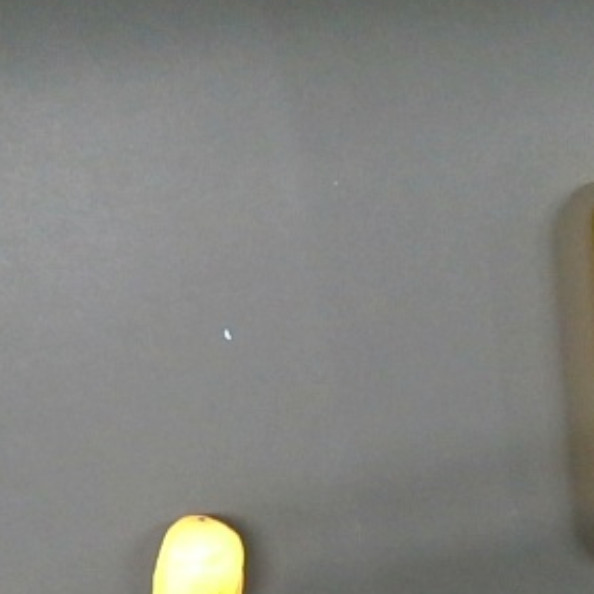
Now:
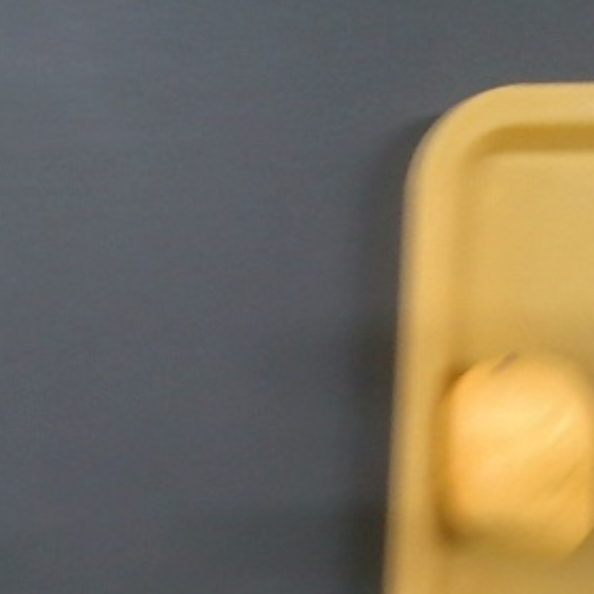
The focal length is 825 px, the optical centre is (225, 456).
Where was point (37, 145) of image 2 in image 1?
[340, 235]
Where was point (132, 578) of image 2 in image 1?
[420, 526]
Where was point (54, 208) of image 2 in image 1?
[353, 274]
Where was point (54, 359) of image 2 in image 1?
[357, 375]
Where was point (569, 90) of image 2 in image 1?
out of view
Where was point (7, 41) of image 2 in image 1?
[318, 174]
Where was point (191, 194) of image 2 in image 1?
[443, 252]
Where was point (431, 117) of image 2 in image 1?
[589, 185]
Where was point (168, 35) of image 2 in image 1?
[420, 157]
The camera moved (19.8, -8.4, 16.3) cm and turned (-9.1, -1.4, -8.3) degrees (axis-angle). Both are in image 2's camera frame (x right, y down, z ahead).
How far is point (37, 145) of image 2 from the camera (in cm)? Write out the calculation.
In image 1: (340, 235)
Lens distortion: small
Without the rotation = (340, 235) rotated by (9.1, 1.4, 8.3) degrees = (410, 108)
Shift in x = 410 - 37 = 373 px
Pixels from centre = 410 - 225 = 185 px
Depth = (focal length × move right - pixels from centre × move ahead) / shift = (825 × 19.8 - 185 × 16.3) / 373 = (16335 - 3015.5) / 373 = 13319.5 / 373 = 35.7 cm
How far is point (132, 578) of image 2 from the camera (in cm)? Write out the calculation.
In image 1: (420, 526)
Lens distortion: small
Without the rotation = (420, 526) rotated by (9.1, 1.4, 8.3) degrees = (438, 424)
Shift in x = 438 - 132 = 306 px
Pixels from centre = 438 - 225 = 213 px
Depth = (focal length × move right - pixels from centre × move ahead) / shift = (825 × 19.8 - 213 × 16.3) / 306 = (16335 - 3471.9) / 306 = 12863.1 / 306 = 42.0 cm
